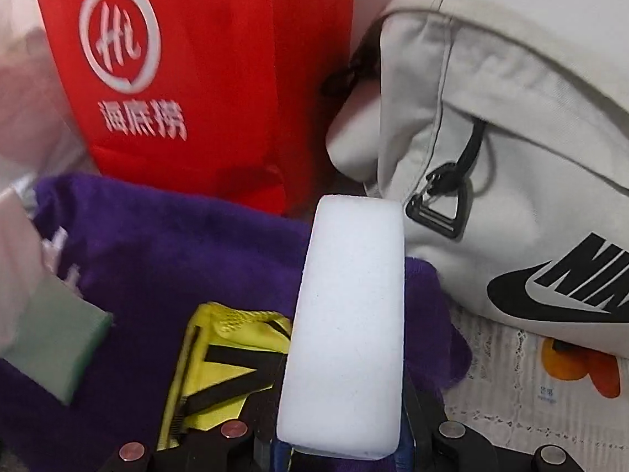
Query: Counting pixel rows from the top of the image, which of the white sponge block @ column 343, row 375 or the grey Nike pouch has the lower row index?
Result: the grey Nike pouch
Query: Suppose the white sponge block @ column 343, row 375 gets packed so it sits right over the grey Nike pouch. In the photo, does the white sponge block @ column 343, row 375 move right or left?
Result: right
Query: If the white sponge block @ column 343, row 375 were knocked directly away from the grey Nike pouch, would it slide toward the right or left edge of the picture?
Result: left
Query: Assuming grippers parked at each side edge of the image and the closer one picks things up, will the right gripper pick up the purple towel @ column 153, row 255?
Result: no
